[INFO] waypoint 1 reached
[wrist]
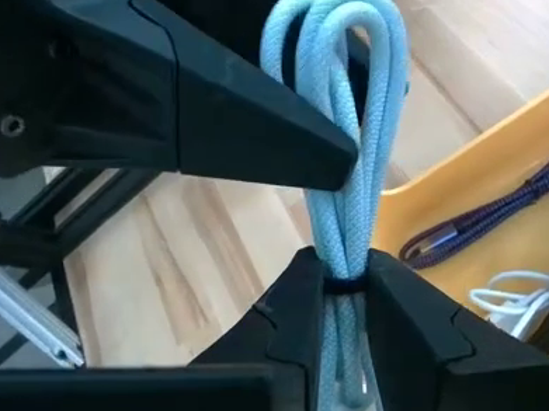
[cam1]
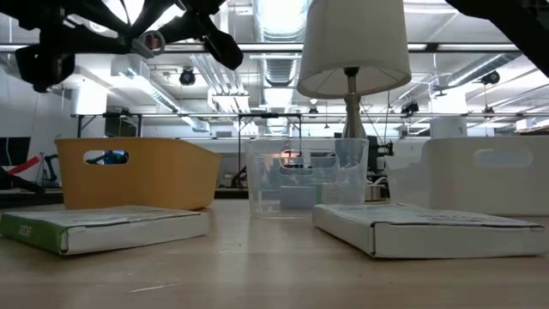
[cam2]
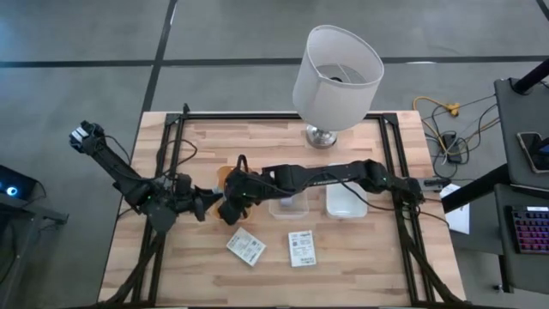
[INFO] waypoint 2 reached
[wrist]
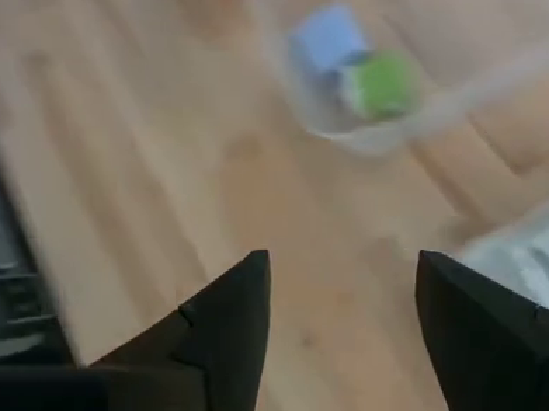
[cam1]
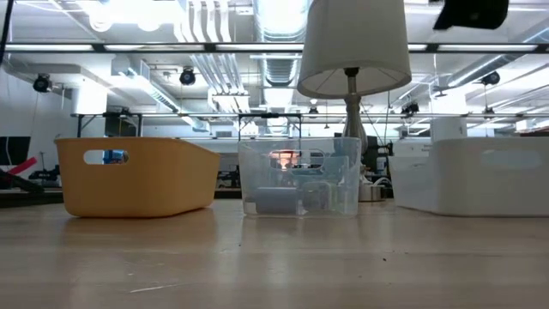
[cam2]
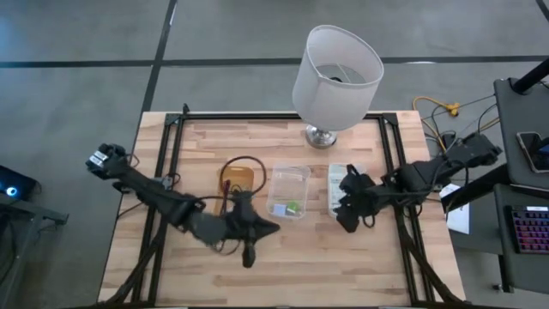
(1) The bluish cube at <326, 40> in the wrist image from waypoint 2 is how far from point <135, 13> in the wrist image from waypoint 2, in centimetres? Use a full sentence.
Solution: The direct distance between point <135, 13> in the wrist image from waypoint 2 and the bluish cube at <326, 40> in the wrist image from waypoint 2 works out to 19 cm.
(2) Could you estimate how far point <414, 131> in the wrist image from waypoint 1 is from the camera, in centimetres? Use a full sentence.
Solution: The depth of point <414, 131> in the wrist image from waypoint 1 is 31 cm.
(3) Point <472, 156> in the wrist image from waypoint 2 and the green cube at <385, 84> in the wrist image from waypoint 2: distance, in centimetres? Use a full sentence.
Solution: Taking depth into account, point <472, 156> in the wrist image from waypoint 2 and the green cube at <385, 84> in the wrist image from waypoint 2 are 8 cm apart.
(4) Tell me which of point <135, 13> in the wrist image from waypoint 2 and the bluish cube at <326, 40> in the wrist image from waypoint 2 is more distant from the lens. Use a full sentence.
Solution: Between point <135, 13> in the wrist image from waypoint 2 and the bluish cube at <326, 40> in the wrist image from waypoint 2, the one lying at greater depth is point <135, 13> in the wrist image from waypoint 2.
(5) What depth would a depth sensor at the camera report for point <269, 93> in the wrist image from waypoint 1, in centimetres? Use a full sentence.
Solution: The camera is separated from point <269, 93> in the wrist image from waypoint 1 by 9 cm.
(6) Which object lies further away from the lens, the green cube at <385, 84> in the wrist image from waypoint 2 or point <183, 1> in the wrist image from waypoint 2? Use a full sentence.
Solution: Between the green cube at <385, 84> in the wrist image from waypoint 2 and point <183, 1> in the wrist image from waypoint 2, the object deeper in the scene is point <183, 1> in the wrist image from waypoint 2.
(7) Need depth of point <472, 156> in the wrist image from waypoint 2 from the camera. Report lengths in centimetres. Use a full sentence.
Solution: The distance between the lens and point <472, 156> in the wrist image from waypoint 2 is 29 cm.
